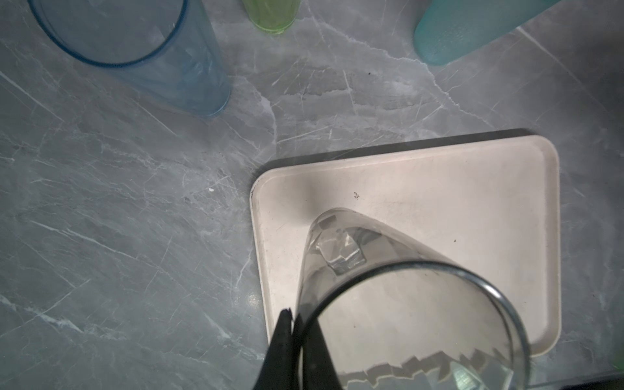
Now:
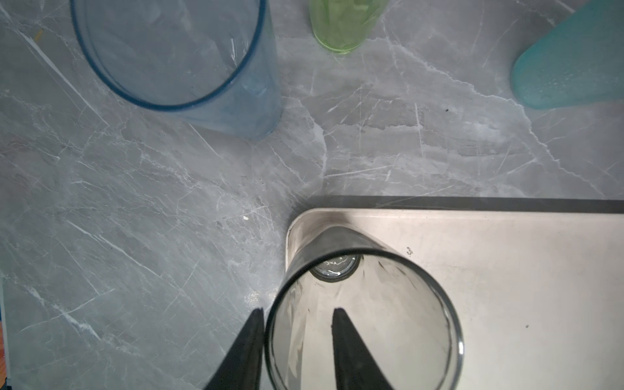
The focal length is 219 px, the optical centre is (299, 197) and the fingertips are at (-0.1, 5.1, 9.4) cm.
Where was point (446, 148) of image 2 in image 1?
[373, 105]
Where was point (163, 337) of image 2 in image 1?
[147, 316]
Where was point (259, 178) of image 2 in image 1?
[219, 151]
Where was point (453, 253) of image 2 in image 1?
[391, 191]
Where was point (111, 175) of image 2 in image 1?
[72, 168]
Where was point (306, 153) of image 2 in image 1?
[258, 123]
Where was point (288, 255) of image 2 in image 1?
[253, 217]
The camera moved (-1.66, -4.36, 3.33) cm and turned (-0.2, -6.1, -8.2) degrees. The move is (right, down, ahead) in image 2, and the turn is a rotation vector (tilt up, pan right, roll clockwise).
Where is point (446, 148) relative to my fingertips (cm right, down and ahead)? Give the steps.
Match in image 1: (373, 105)
Lens distortion: small, but non-square pixels can throw off triangulation
Depth by eye ≈ 22.0 cm
Right of the camera ≈ 14.8 cm
Down from the camera ≈ -4.6 cm
From the fingertips = (right, down, depth) - fingertips = (14.8, -4.6, 22.0) - (-0.1, 5.1, 9.4) = (14.9, -9.7, 12.6) cm
Would closing now pinch that exact spot? no
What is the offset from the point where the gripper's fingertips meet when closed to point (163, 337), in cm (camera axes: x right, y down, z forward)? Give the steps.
Match in image 1: (147, 316)
Lens distortion: small
Without the rotation = (147, 316) rotated by (0.2, 6.1, 8.2) degrees = (166, 287)
Disparity in y = 287 - 337 = -50 px
Pixels from centre = 287 - 197 = 90 px
Depth = (focal length × move down - pixels from centre × move ahead) / disparity = (219 × (-4.36) - 90 × 3.33) / (-50) = (-954.84 - 299.7) / (-50) = -1254.54 / (-50) = 25.1 cm
Right of the camera ≈ -15.6 cm
Down from the camera ≈ 15.0 cm
From the fingertips = (right, down, depth) - fingertips = (-15.6, 15.0, 25.1) - (-0.1, 5.1, 9.4) = (-15.5, 9.9, 15.7) cm
Would closing now pinch that exact spot? no
